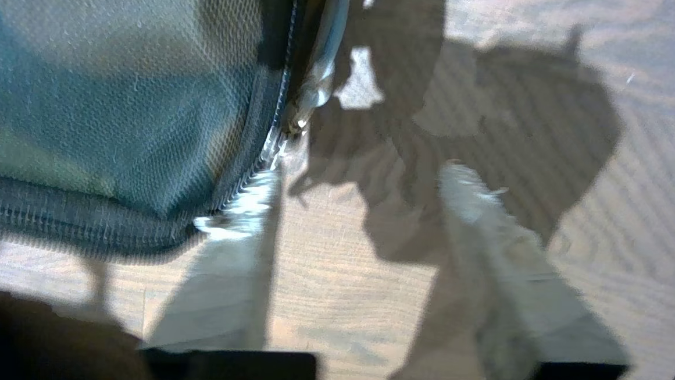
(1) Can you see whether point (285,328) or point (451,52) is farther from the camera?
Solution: Point (285,328) is further away.
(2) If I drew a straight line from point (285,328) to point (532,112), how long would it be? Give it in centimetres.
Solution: Roughly 29.6 cm in a straight line.
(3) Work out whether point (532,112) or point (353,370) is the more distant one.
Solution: Point (353,370) lies farther out.
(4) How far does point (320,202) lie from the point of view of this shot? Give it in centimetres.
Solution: Maybe 31.4 cm.
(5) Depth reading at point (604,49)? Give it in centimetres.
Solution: Maybe 27.7 cm.
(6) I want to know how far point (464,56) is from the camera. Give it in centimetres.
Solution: The camera is 27.5 cm from point (464,56).
